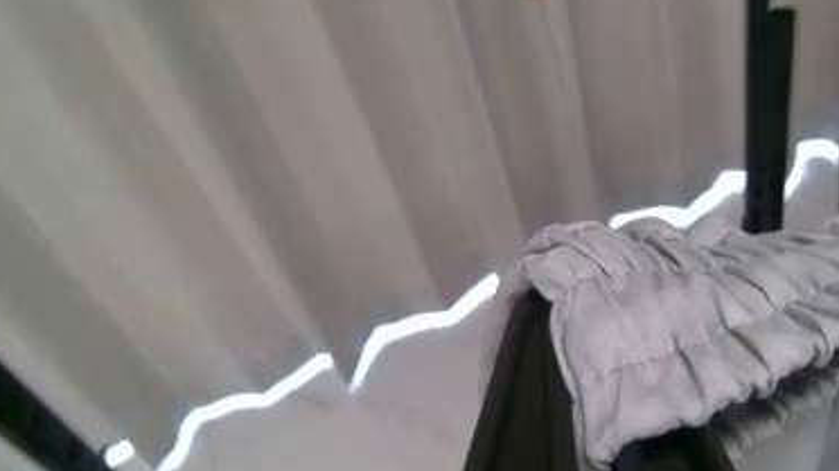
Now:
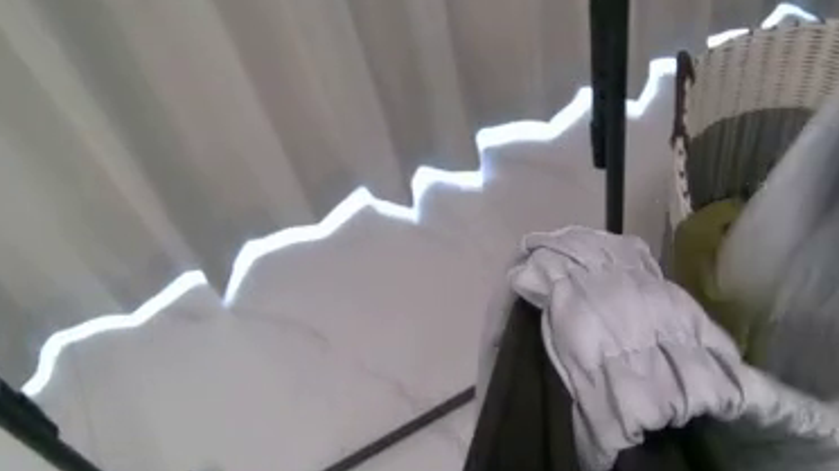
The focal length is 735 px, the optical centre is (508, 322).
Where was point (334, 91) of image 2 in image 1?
[468, 180]
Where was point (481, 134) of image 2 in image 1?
[614, 219]
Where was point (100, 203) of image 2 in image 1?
[241, 291]
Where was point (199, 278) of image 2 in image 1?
[328, 362]
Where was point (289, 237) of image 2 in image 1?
[419, 323]
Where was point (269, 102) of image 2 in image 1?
[404, 192]
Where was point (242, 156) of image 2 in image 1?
[376, 244]
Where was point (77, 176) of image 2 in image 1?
[222, 265]
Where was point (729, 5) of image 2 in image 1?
out of view
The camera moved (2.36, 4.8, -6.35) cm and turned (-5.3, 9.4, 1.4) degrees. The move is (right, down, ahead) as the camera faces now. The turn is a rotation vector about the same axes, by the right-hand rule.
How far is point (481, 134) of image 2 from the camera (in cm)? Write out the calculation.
In image 1: (614, 219)
Lens distortion: small
Without the rotation = (614, 219) rotated by (5.3, -9.4, -1.4) degrees = (490, 149)
Disparity in y = 149 - 134 = 15 px
Pixels from centre = 149 - 322 = -173 px
Depth = (focal length × move down - pixels from centre × move ahead) / disparity = (735 × 4.8 - (-173) × (-6.35)) / 15 = (3528 - 1098.55) / 15 = 2429.45 / 15 = 162.0 cm
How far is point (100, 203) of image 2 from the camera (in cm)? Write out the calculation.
In image 1: (241, 291)
Lens distortion: small
Without the rotation = (241, 291) rotated by (5.3, -9.4, -1.4) degrees = (90, 226)
Disparity in y = 226 - 203 = 23 px
Pixels from centre = 226 - 322 = -96 px
Depth = (focal length × move down - pixels from centre × move ahead) / disparity = (735 × 4.8 - (-96) × (-6.35)) / 23 = (3528 - 609.6) / 23 = 2918.4 / 23 = 126.9 cm
